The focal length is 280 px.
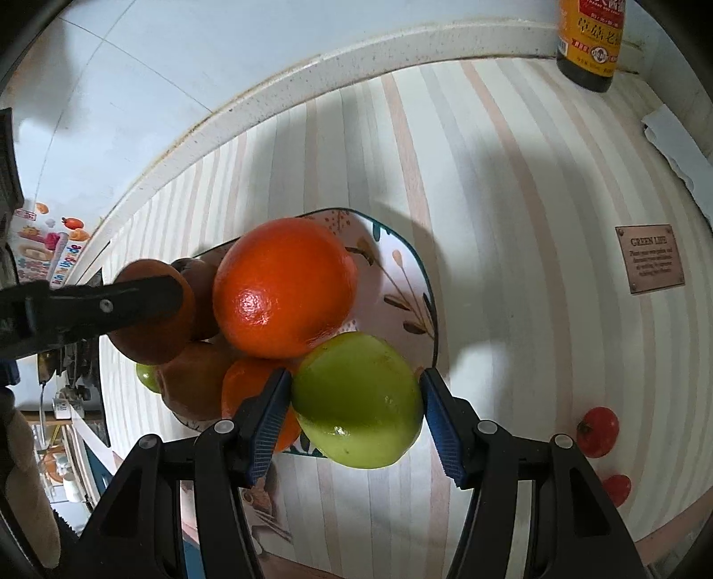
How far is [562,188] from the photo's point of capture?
141mm

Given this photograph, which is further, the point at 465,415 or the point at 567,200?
the point at 567,200

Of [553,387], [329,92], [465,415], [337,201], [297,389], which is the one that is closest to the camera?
[465,415]

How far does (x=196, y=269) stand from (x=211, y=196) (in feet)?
0.463

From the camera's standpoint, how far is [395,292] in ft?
0.535

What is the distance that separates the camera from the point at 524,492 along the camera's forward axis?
12.3 cm

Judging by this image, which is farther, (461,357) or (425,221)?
(425,221)

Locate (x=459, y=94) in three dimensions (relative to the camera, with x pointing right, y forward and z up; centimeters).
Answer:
(9.2, 17.7, 18.2)

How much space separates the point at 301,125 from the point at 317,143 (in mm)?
40

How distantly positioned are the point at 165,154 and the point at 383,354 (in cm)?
40.0

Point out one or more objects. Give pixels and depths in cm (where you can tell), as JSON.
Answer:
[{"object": "striped cloth", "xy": [512, 222], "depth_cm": 15.4}, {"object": "dark orange", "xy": [151, 338], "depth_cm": 10.8}, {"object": "green apple", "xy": [356, 401], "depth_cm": 9.4}, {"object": "brown label", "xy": [649, 258]}, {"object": "dark sauce bottle", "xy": [588, 40]}]

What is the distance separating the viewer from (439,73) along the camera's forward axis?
18.6 cm

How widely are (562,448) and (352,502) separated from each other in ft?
0.543

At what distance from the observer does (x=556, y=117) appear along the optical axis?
14.2 cm

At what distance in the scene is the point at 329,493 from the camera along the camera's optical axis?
0.174 meters

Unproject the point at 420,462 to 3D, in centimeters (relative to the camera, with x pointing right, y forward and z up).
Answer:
(4.3, 15.5, -10.5)

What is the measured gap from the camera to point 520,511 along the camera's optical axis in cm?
12.1

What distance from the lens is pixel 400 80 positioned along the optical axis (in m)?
0.201
